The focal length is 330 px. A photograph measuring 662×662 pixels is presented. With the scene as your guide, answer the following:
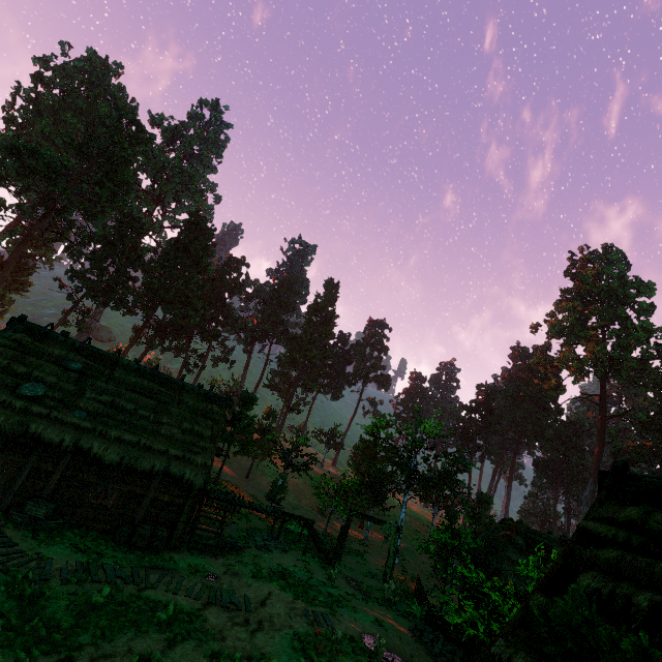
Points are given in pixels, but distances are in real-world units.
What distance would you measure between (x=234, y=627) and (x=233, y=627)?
0.04 metres

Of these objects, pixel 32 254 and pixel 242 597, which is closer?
pixel 242 597

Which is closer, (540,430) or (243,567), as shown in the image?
(243,567)

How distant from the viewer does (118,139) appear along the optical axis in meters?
40.1

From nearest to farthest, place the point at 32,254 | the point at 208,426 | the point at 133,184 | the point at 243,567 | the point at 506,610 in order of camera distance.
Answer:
the point at 506,610 → the point at 243,567 → the point at 208,426 → the point at 133,184 → the point at 32,254

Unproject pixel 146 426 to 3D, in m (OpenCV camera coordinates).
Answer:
(-9.81, 5.08, 17.58)

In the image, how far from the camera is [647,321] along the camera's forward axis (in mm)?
47750

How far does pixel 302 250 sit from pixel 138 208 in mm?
32704

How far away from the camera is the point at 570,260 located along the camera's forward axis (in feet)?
205

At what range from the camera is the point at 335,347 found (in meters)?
65.0

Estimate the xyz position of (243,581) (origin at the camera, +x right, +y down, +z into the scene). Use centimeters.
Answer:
(-398, 1142, 1507)

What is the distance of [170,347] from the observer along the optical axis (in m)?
47.7

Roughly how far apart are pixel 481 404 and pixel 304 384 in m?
31.1

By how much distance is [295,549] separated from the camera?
21.3 m

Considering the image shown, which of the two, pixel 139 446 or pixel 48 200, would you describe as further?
pixel 48 200

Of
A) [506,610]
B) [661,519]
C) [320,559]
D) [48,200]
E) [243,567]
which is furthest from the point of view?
[48,200]

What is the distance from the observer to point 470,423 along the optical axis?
54.4 m

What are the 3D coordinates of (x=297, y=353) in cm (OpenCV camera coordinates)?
(-614, 406, 6047)

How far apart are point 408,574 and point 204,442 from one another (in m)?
21.6

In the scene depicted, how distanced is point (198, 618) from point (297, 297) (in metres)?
57.6

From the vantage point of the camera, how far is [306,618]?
44.8 feet

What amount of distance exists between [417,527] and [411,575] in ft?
64.5

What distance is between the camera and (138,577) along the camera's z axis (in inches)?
489
